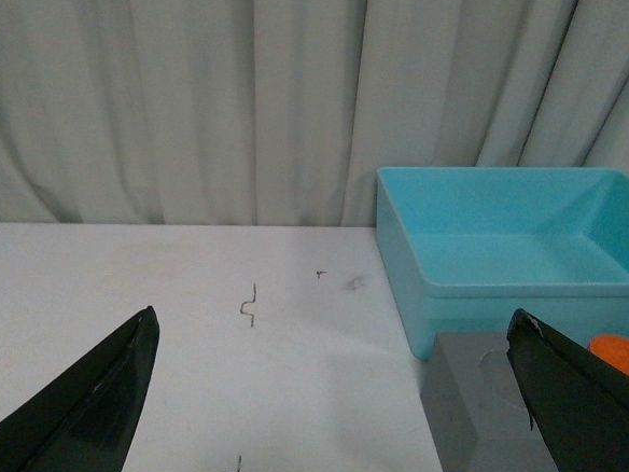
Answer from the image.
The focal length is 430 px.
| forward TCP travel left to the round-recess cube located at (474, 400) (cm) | 11.0 |
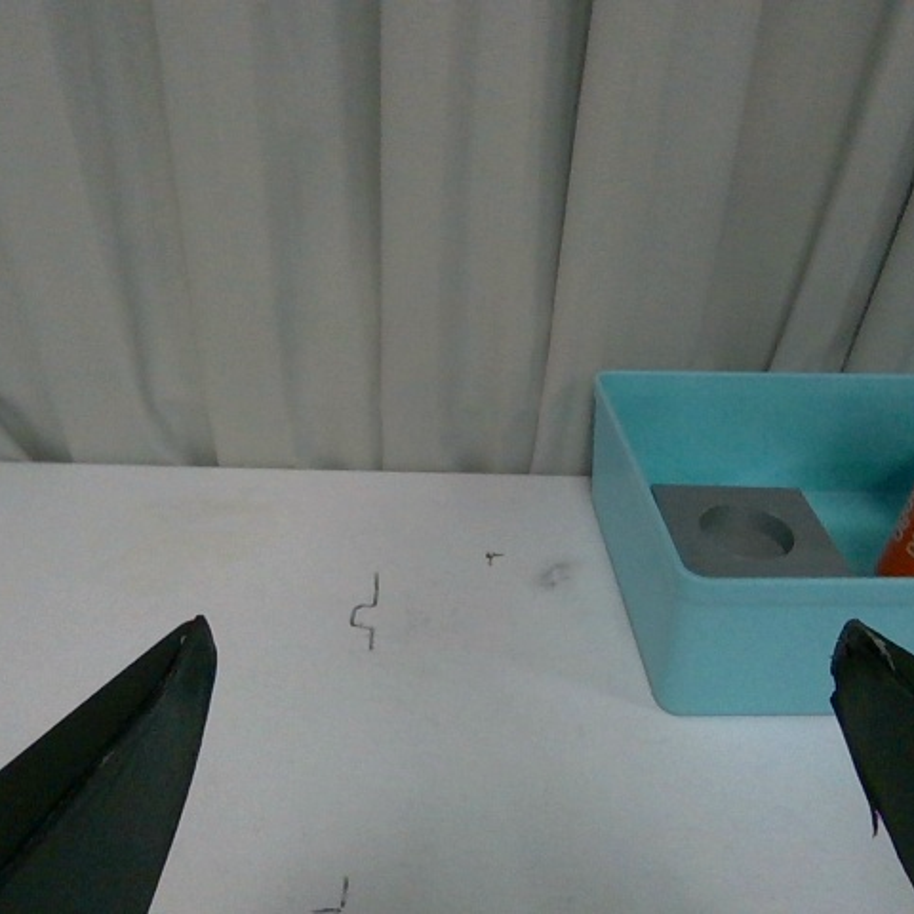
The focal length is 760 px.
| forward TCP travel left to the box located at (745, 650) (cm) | 20.7 |
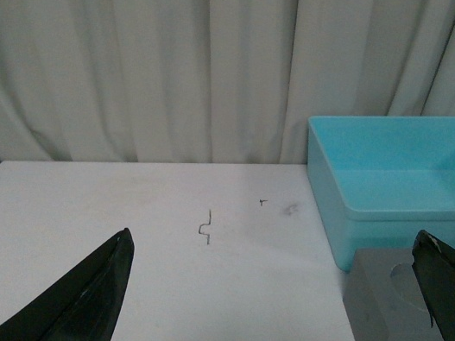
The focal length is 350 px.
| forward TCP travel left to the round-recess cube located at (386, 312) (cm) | 10.1 |
